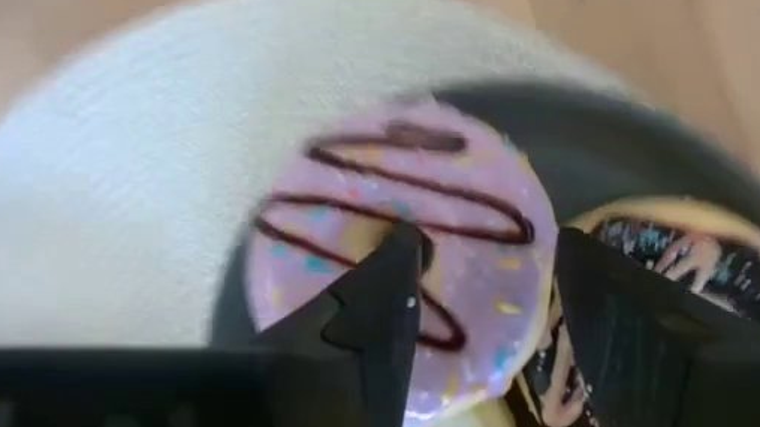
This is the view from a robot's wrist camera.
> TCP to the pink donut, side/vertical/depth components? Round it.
Shift 0.02 meters to the left, 0.02 meters up and 0.01 meters forward.
